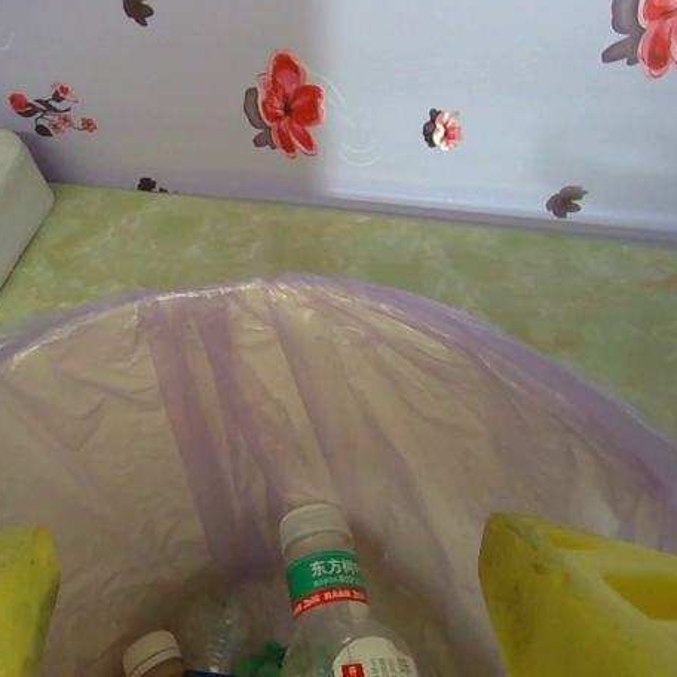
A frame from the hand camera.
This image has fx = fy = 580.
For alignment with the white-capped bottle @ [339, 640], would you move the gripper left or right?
right
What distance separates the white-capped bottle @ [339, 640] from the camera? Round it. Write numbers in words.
eleven inches
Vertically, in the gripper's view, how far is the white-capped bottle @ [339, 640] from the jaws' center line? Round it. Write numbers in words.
down by seven inches
